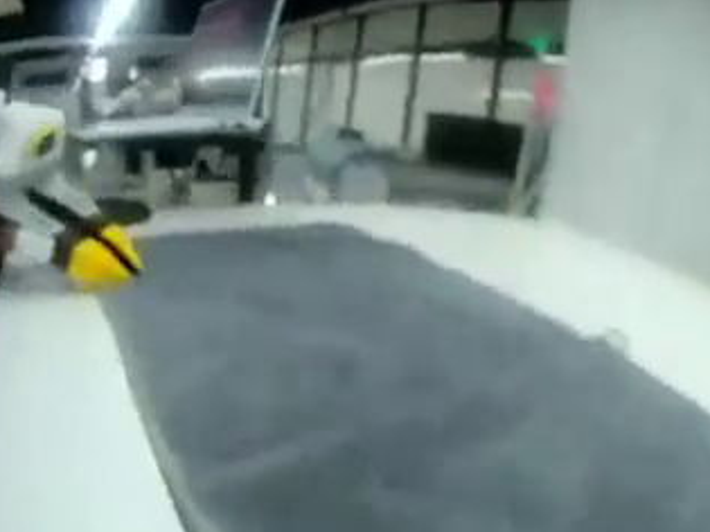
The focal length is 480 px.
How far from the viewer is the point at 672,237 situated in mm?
2294

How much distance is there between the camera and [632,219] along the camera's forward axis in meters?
2.469

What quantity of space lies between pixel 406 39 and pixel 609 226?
2.917 m

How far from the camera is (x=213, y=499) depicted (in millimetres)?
149

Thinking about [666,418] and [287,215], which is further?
[287,215]

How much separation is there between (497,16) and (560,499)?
430.3 centimetres

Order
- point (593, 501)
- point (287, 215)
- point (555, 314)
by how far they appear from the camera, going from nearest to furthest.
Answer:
point (593, 501) → point (555, 314) → point (287, 215)

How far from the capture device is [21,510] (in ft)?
0.410

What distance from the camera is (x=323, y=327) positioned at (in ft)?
0.989

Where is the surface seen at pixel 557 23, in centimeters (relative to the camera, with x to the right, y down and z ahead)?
(155.5, -198.5, 317.0)

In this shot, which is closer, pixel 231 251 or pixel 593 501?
pixel 593 501

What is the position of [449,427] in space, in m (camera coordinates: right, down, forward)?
(0.045, 0.074, 0.212)

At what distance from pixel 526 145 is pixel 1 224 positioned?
281.1cm

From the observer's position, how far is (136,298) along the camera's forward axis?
321 mm

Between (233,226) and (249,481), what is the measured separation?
1.434 ft

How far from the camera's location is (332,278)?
0.400 meters

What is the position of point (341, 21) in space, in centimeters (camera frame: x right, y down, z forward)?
(-11.8, -292.0, 511.4)

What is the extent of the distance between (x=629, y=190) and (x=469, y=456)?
2790 mm

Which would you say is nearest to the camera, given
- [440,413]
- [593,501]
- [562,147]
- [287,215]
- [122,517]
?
[122,517]

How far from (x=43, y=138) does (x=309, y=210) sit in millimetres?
454

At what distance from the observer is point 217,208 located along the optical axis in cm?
68.0

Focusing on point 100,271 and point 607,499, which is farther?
point 100,271

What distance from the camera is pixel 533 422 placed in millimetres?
224
